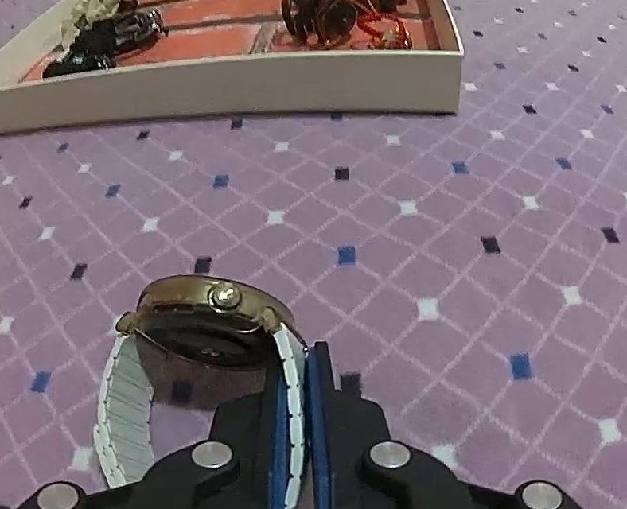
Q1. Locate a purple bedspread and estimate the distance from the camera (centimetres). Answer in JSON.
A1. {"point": [609, 208], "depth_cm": 18.5}

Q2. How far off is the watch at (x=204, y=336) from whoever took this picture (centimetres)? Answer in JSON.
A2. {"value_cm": 12.9}

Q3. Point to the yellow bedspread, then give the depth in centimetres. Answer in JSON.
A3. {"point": null, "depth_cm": null}

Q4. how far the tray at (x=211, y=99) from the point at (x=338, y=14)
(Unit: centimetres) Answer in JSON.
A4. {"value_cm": 11.1}

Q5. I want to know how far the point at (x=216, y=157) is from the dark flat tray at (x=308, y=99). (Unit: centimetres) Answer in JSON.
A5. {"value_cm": null}

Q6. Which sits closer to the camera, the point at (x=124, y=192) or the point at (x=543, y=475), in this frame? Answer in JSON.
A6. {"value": "point at (x=543, y=475)"}

